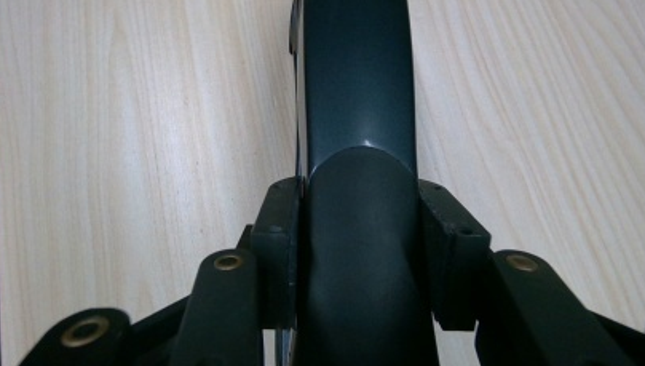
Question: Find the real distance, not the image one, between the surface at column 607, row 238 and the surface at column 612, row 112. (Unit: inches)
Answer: 3.0 in

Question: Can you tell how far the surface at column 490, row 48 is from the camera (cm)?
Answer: 20.6 cm

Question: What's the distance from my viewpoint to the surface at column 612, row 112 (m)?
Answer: 0.201 m

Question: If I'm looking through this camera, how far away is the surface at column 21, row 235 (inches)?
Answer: 6.6 in

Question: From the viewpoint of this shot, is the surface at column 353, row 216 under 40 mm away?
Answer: no

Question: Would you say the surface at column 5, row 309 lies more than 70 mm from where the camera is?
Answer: yes

